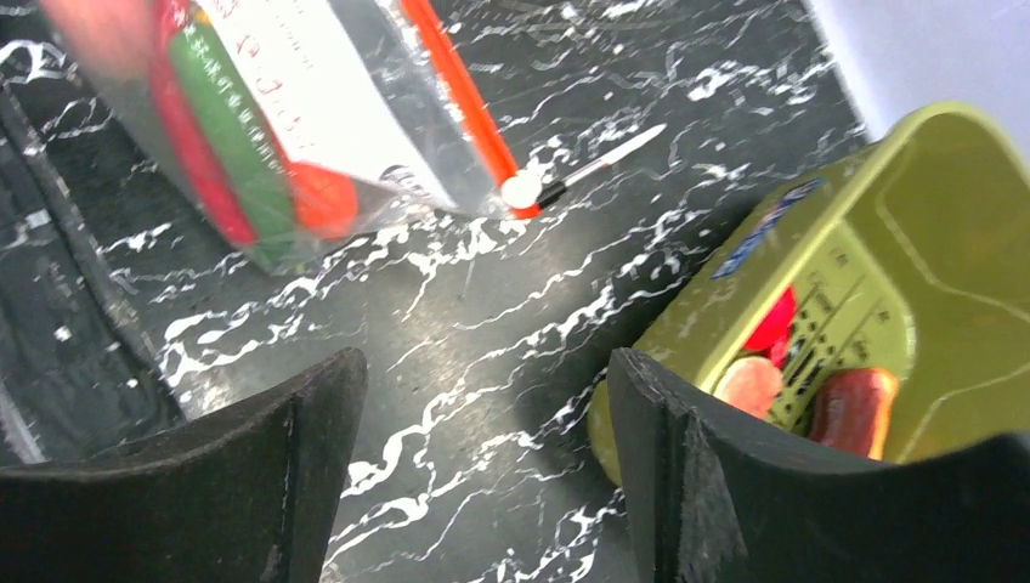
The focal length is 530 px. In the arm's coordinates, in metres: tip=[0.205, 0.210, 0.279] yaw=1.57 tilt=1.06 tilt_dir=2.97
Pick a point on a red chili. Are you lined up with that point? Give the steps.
Red chili: at (202, 167)
Where the gripper would land if it went straight down: (395, 371)
Offset right in the picture ~ -0.115 m
Offset up in the picture ~ 0.106 m
Picture right, in the arm's axes = (cos(yaw), sin(yaw)) = (cos(1.57), sin(1.57)) = (0.001, 1.000)
Picture up, in the arm's axes = (-sin(yaw), cos(yaw)) = (-1.000, 0.001)
Move = offset right * picture right + offset up * picture up = -0.115 * (0.001, 1.000) + 0.106 * (-1.000, 0.001) = (-0.106, -0.115) m
New position = tip + move = (0.205, 0.210) + (-0.106, -0.115) = (0.099, 0.095) m
Distance to move = sqrt((-0.106)**2 + (-0.115)**2) = 0.156 m
Lined up (within 0.02 m)? 0.156 >= 0.02, so no
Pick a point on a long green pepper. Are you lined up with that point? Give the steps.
Long green pepper: at (237, 132)
Where the gripper would land if it went straight down: (395, 371)
Offset right in the picture ~ -0.092 m
Offset up in the picture ~ 0.110 m
Picture right, in the arm's axes = (cos(yaw), sin(yaw)) = (cos(1.57), sin(1.57)) = (0.001, 1.000)
Picture up, in the arm's axes = (-sin(yaw), cos(yaw)) = (-1.000, 0.001)
Move = offset right * picture right + offset up * picture up = -0.092 * (0.001, 1.000) + 0.110 * (-1.000, 0.001) = (-0.110, -0.092) m
New position = tip + move = (0.205, 0.210) + (-0.110, -0.092) = (0.095, 0.118) m
Distance to move = sqrt((-0.110)**2 + (-0.092)**2) = 0.143 m
Lined up (within 0.02 m)? 0.143 >= 0.02, so no
